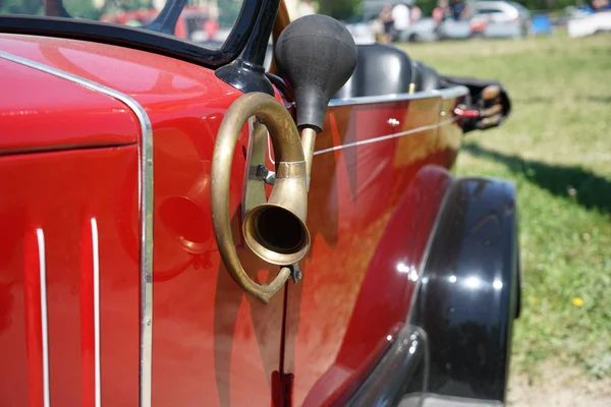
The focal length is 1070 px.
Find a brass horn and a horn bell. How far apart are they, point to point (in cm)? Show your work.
Brass horn: pixel (282, 205), depth ~ 125.3 cm
Horn bell: pixel (281, 219), depth ~ 130.9 cm
Offset across the image ~ 1.8 cm
Depth offset = 130.9 - 125.3 = 5.6 cm
Distance = sqrt(offset across the image**2 + depth offset**2) = sqrt(1.8**2 + 5.6**2) = 5.9 cm
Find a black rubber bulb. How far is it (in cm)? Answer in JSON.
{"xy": [315, 64], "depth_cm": 137.4}
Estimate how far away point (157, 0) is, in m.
1.545
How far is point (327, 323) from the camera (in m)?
1.614
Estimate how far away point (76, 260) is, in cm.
115.8
